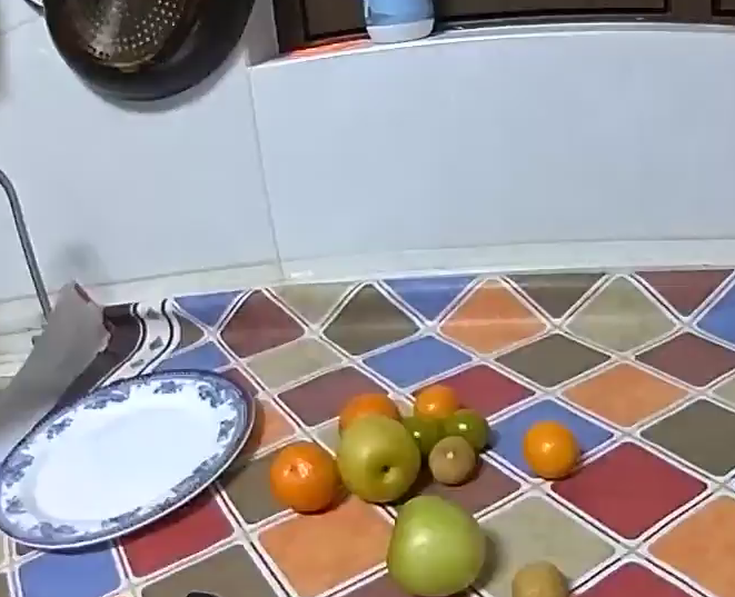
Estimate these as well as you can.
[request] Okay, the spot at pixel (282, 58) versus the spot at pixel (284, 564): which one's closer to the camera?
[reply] The spot at pixel (284, 564), it seems.
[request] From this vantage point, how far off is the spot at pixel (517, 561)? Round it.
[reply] The spot at pixel (517, 561) sits about 13 inches away.
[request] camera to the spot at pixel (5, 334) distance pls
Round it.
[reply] The spot at pixel (5, 334) sits about 30 inches away.
